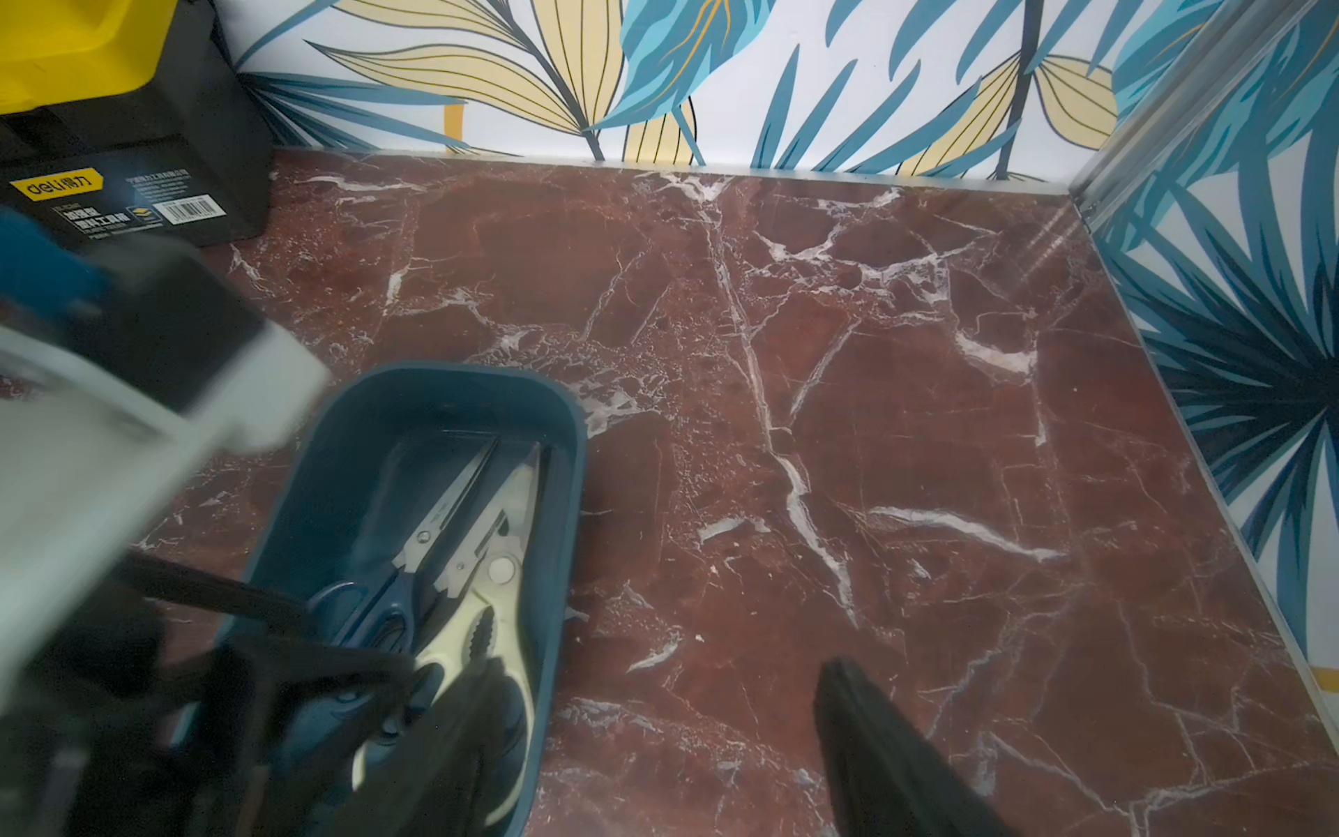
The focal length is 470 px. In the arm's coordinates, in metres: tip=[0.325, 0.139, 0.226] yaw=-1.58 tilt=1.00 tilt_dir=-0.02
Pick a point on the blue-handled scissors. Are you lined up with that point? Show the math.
Blue-handled scissors: at (379, 623)
Going straight down, the gripper lands at: (652, 703)
Gap right in the image: about -0.156 m
Gap up in the image: about 0.035 m
Image right, in the arm's axes = (cos(yaw), sin(yaw)) = (cos(-1.58), sin(-1.58)) = (-0.009, -1.000)
Image up, in the arm's axes = (-sin(yaw), cos(yaw)) = (1.000, -0.009)
Move = gap right * image right + gap up * image up = -0.156 * (-0.009, -1.000) + 0.035 * (1.000, -0.009) = (0.036, 0.156) m
New position = tip + move = (0.325, 0.139) + (0.036, 0.156) = (0.361, 0.295) m
Length of the move = sqrt(0.036^2 + 0.156^2) = 0.160 m
Lined up (within 0.02 m)? 0.160 >= 0.02, so no
